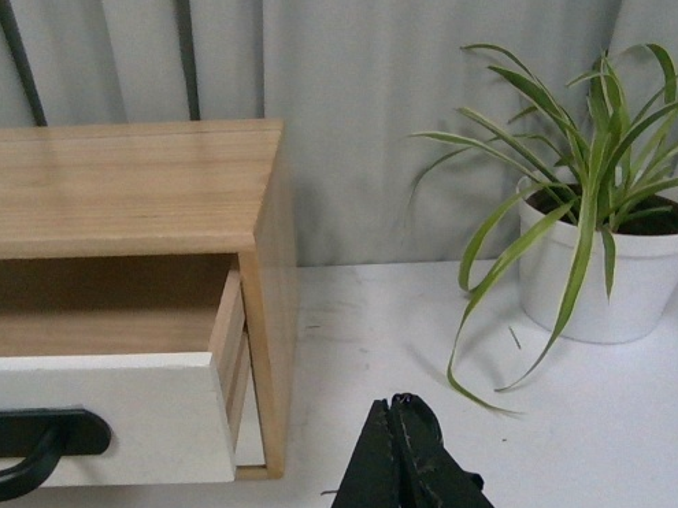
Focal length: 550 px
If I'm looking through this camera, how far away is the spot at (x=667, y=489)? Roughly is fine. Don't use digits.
Forty centimetres
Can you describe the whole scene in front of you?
On the left is a light wooden cabinet whose white-fronted drawer with a black handle is pulled open. On the right, a plant with long, thin green leaves sits in a white pot. Both stand on a white surface in front of a pale grey curtain, and my black gripper reaches in from the bottom.
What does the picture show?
It shows a small wooden cabinet with an open drawer on the left, a potted plant with long green leaves on the right, and a black gripper at the bottom.
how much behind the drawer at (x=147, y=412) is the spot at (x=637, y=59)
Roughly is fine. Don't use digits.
Thirty-two centimetres
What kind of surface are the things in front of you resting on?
They are resting on a flat white surface.
